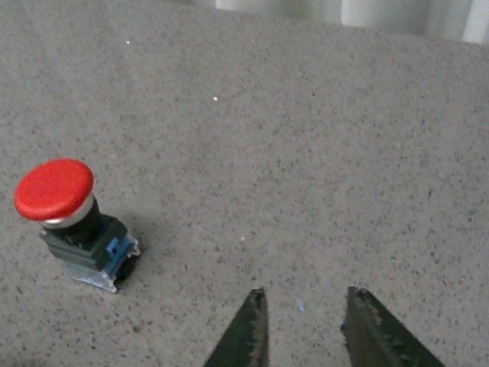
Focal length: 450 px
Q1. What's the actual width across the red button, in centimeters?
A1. 3.9

